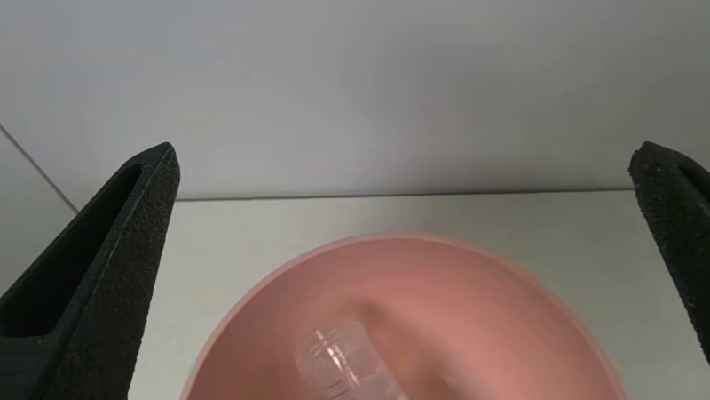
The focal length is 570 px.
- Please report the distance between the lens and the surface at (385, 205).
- 31.5 cm
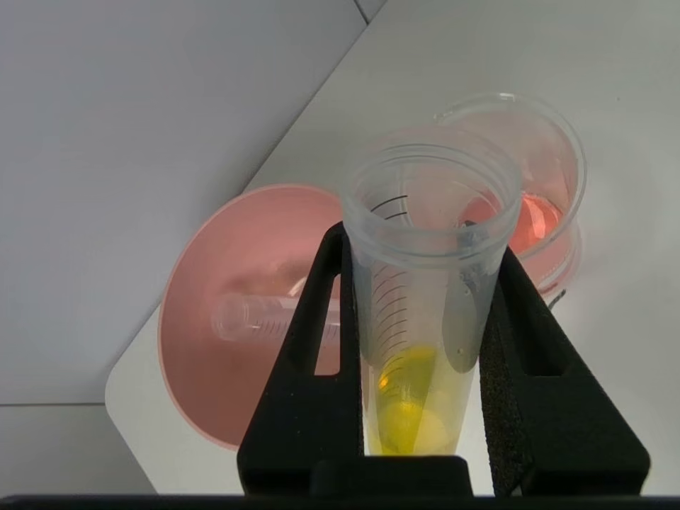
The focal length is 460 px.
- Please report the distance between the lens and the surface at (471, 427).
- 27.0 cm
